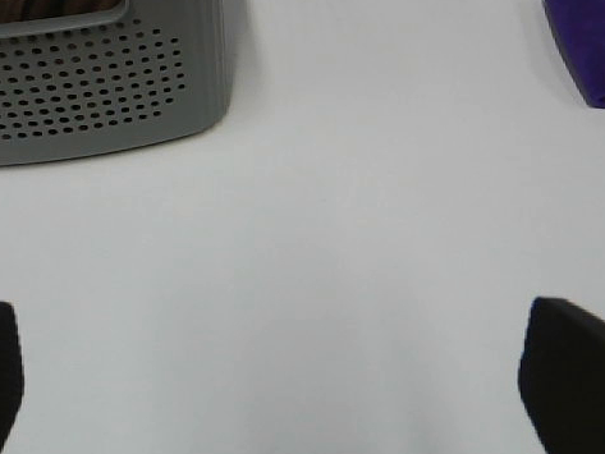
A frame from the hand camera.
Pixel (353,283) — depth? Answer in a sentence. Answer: The range from the camera to pixel (353,283) is 41.3 centimeters.
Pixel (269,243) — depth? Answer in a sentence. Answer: The range from the camera to pixel (269,243) is 42.8 centimeters.
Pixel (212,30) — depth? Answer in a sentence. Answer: The range from the camera to pixel (212,30) is 40.3 centimeters.
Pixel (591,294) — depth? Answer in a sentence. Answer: The range from the camera to pixel (591,294) is 41.4 centimeters.
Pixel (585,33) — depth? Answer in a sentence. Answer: The range from the camera to pixel (585,33) is 55.0 centimeters.
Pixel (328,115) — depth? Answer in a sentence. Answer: The range from the camera to pixel (328,115) is 49.7 centimeters.
